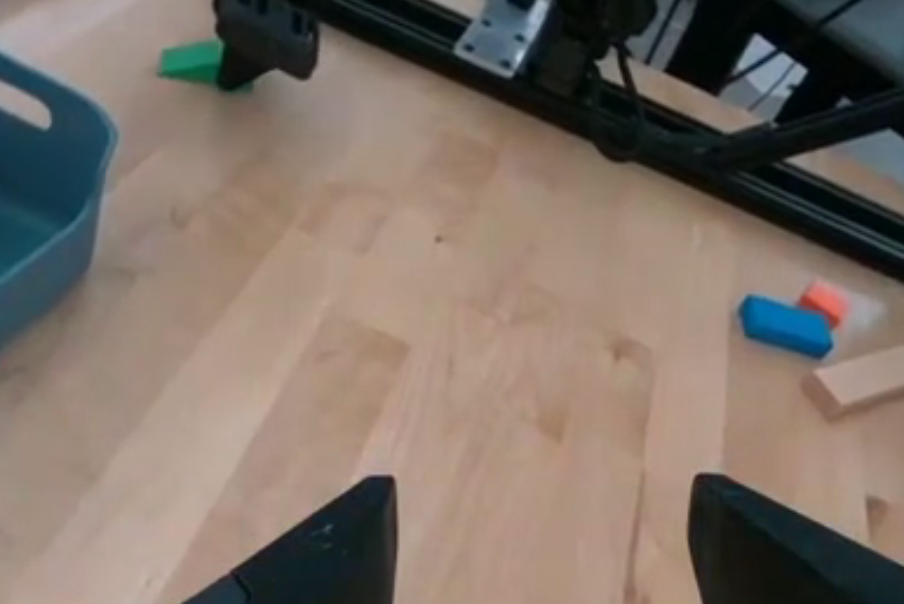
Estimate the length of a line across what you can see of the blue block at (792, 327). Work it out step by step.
Real size ≈ 6.6 cm
Edge pixels: (741, 313), (831, 339)
Size in pixels = √((831 − 741)² + (339 − 313)²) = 94 px
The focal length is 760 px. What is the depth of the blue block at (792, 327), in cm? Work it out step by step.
Distance from the camera = focal length × real size ÷ size in pixels = 760 × 6.6 ÷ 94 = 53.4 cm
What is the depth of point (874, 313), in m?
0.579
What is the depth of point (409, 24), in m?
0.601
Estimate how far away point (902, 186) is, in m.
0.712
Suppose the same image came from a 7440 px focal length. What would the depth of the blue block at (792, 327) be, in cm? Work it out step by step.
Distance from the camera = focal length × real size ÷ size in pixels = 7440 × 6.6 ÷ 94 = 522.4 cm
